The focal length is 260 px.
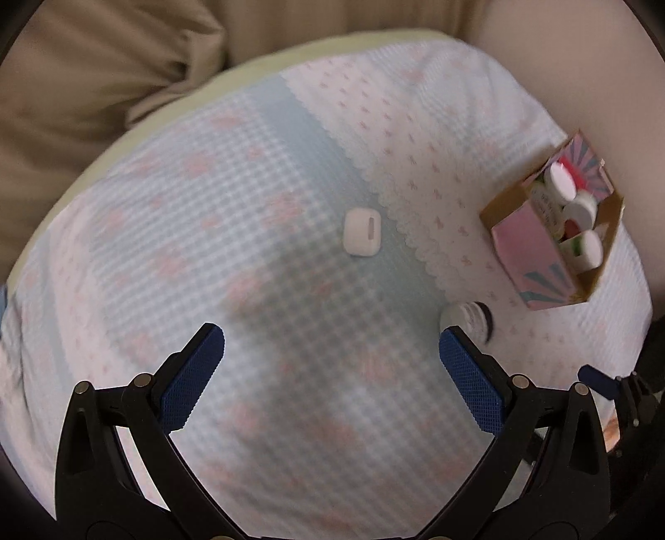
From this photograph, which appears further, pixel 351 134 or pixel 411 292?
pixel 351 134

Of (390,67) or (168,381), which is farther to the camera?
(390,67)

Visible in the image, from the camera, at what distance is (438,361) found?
0.256m

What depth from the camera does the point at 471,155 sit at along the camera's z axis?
336mm

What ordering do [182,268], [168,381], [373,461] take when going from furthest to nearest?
[182,268] > [373,461] > [168,381]

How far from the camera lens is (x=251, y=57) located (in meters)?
0.427

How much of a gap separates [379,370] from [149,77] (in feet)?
2.102

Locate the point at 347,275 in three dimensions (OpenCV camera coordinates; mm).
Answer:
(15, 20, 284)

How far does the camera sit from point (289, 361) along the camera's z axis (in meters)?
0.253

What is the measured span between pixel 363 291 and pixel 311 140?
0.218 m

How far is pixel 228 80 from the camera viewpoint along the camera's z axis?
1.254 feet

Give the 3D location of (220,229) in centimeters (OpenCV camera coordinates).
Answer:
(-13.9, -3.4, 29.4)

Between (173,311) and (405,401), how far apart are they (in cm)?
28.9

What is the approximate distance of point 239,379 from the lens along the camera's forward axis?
24.4 centimetres

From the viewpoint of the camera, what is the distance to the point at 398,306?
0.902 feet

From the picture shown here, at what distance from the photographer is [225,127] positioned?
0.339 meters

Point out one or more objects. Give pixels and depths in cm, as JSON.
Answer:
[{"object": "pink cardboard box", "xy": [526, 245], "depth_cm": 24.1}, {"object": "flat white case", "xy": [363, 231], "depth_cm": 29.1}, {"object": "jar", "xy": [470, 322], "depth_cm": 22.5}]

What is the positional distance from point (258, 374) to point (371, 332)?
13.1 centimetres
